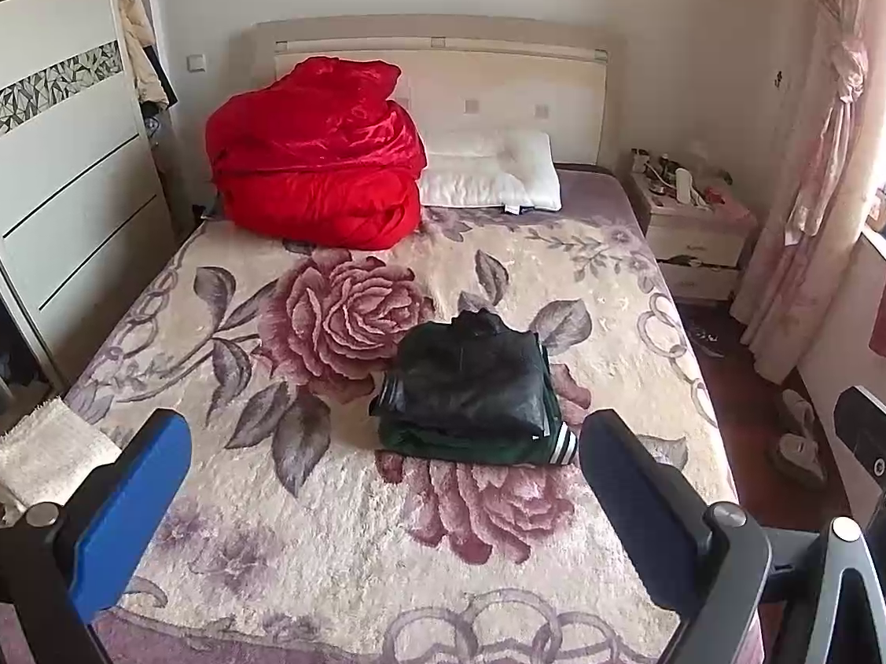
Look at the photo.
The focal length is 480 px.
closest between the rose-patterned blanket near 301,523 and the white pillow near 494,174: the rose-patterned blanket
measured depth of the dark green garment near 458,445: 76.4 cm
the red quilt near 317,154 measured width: 69.3 cm
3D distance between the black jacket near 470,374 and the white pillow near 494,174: 95.2 cm
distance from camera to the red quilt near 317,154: 125.6 cm
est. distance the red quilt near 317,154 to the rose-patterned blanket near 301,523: 91.4 cm
